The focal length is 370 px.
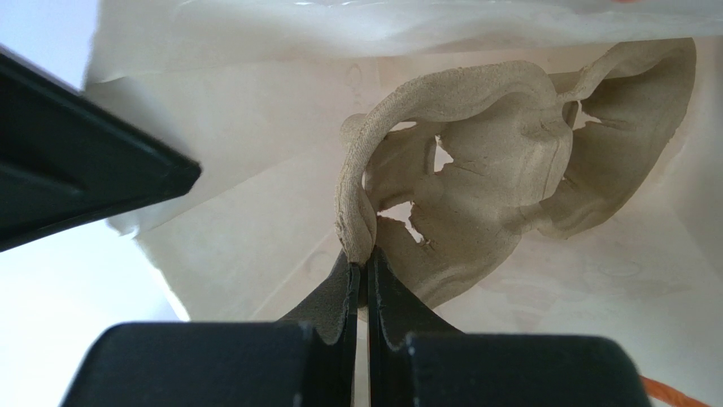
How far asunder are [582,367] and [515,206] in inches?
5.34

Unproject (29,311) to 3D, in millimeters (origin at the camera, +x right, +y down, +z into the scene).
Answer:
(-528, 164, 568)

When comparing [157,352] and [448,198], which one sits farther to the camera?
[448,198]

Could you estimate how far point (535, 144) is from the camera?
0.451 ft

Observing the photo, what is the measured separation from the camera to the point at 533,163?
0.143 metres

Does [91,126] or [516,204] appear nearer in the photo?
[91,126]

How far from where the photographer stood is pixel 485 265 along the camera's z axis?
0.532 feet

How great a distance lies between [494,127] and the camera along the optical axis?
14.3cm

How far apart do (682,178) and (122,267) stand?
0.747m

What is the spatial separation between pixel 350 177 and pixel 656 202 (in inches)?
9.27

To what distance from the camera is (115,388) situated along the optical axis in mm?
29

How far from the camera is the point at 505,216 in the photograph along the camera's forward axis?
6.31 inches

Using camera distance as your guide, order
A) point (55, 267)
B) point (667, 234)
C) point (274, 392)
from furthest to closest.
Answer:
point (55, 267) > point (667, 234) > point (274, 392)

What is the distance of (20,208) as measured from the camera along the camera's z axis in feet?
0.324

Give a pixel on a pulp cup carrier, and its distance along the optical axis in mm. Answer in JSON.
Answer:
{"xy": [475, 169], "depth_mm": 158}

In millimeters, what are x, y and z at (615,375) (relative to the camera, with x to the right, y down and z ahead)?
(21, 14, 30)

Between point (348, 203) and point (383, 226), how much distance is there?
4.2 cm

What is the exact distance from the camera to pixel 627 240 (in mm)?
242
